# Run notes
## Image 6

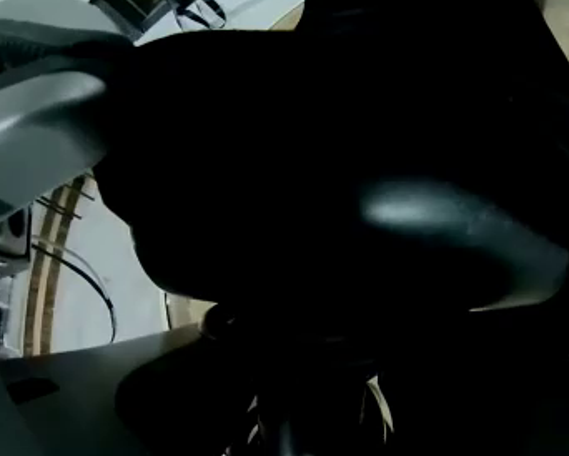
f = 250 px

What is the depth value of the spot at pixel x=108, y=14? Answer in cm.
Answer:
97.1
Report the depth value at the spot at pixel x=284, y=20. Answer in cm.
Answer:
27.1
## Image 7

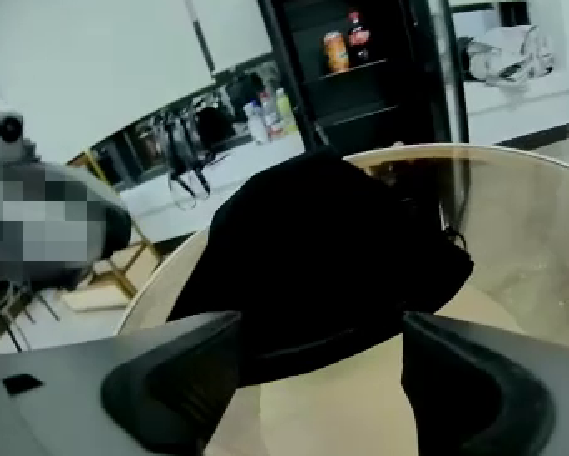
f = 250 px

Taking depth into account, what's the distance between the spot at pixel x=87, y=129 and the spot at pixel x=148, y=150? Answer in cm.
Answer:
42.0
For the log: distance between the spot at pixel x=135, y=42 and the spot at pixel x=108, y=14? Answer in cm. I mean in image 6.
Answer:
23.6
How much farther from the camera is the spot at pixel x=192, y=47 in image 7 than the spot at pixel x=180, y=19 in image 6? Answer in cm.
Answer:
17.4
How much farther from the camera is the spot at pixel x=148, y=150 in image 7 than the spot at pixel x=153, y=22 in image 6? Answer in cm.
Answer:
46.7
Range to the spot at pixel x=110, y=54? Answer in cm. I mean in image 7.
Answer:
106.9
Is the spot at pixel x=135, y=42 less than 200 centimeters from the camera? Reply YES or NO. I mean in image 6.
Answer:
YES
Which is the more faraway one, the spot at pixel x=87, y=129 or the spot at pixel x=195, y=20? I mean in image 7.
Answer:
spot at pixel x=87, y=129
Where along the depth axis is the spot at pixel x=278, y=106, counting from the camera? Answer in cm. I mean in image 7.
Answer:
112.8
